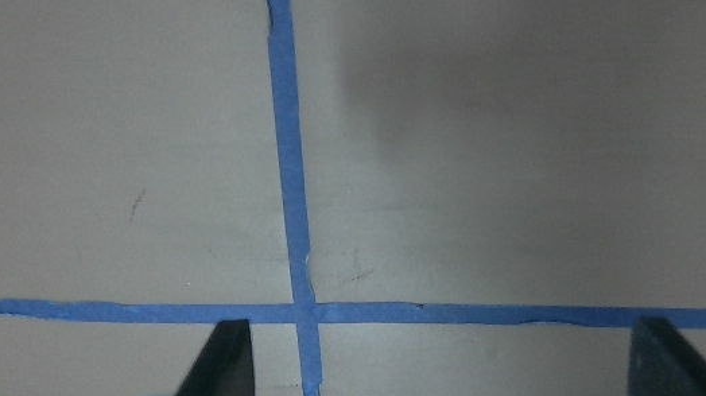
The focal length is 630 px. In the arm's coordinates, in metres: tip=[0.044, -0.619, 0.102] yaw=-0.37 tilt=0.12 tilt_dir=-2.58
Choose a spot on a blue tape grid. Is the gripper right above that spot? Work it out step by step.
Blue tape grid: pixel (290, 129)
Going straight down, the gripper lands at: (446, 199)
Offset right in the image ≈ -0.063 m
Offset up in the image ≈ 0.029 m
Image right, in the arm's axes = (cos(yaw), sin(yaw)) = (cos(-0.37), sin(-0.37)) = (0.932, -0.362)
Image up, in the arm's axes = (-sin(yaw), cos(yaw)) = (0.362, 0.932)
Move = offset right * image right + offset up * image up = -0.063 * (0.932, -0.362) + 0.029 * (0.362, 0.932) = (-0.048, 0.050) m
Goal = tip + move = (0.044, -0.619) + (-0.048, 0.050) = (-0.004, -0.569) m
Distance to move = sqrt((-0.048)^2 + 0.050^2) = 0.069 m
Lined up (within 0.02 m)? 0.069 >= 0.02, so no
